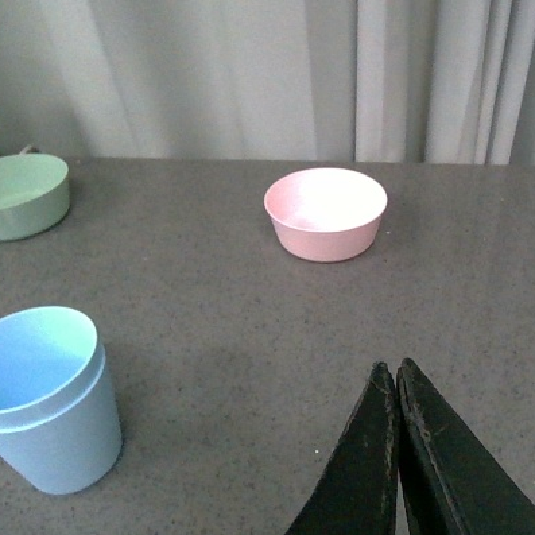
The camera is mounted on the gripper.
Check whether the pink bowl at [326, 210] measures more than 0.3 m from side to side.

no

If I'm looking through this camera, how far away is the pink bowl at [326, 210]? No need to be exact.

58 cm

